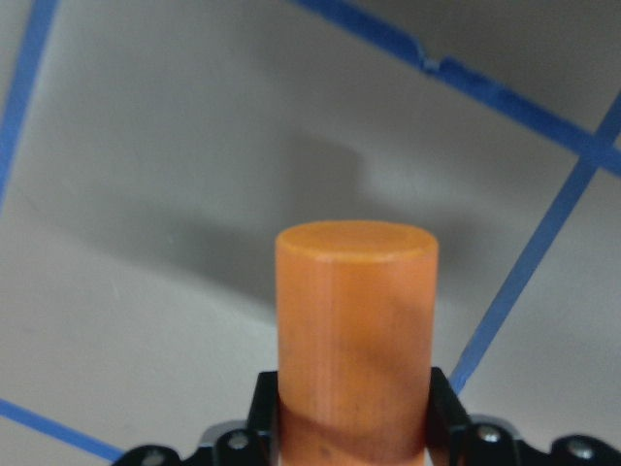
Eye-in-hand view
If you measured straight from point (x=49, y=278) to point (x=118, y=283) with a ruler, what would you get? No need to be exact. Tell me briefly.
About 3cm.

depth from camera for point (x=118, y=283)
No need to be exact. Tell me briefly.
Its depth is about 22cm.

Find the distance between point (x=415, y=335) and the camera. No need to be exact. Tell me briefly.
Estimated at 13cm.

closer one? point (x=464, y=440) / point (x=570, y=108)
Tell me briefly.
Point (x=464, y=440) is closest.

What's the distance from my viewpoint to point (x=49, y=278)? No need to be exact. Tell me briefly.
Roughly 22cm.

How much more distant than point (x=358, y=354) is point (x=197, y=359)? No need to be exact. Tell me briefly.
11cm farther.

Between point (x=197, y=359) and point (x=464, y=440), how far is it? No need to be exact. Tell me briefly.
Straight line: 15cm.

